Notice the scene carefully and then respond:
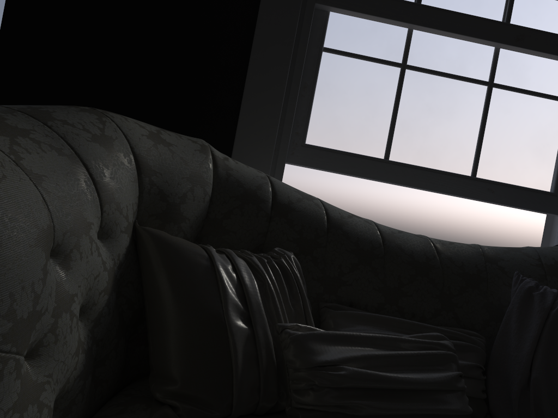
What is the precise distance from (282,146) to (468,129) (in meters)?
0.90

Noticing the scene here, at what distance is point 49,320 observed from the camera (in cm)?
79

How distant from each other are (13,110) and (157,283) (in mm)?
486

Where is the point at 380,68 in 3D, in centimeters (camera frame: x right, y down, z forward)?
(48, -70, 226)

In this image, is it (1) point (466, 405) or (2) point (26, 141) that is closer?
(2) point (26, 141)

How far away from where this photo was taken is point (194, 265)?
1.19 meters

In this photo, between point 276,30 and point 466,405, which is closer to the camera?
point 466,405

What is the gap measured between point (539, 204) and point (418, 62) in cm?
88

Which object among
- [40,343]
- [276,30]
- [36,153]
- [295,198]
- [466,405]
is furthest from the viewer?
[276,30]

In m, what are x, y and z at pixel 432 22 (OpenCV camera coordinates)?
(0.70, -0.89, 2.19)

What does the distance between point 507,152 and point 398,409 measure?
1664mm

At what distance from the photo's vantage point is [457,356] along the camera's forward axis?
50.7 inches

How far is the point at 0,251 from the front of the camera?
67 centimetres

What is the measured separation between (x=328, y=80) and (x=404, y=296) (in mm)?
1131

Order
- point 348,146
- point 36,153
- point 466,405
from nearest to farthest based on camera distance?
point 36,153, point 466,405, point 348,146

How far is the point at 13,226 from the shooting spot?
2.32 feet

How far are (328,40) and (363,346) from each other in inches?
61.6

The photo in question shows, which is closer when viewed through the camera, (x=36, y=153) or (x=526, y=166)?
(x=36, y=153)

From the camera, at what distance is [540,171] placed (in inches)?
91.2

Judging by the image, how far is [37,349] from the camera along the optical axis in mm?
778

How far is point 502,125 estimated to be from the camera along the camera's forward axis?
2.30 m

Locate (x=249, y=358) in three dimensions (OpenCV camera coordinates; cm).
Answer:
(-7, 33, 112)

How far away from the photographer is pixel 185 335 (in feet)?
3.58
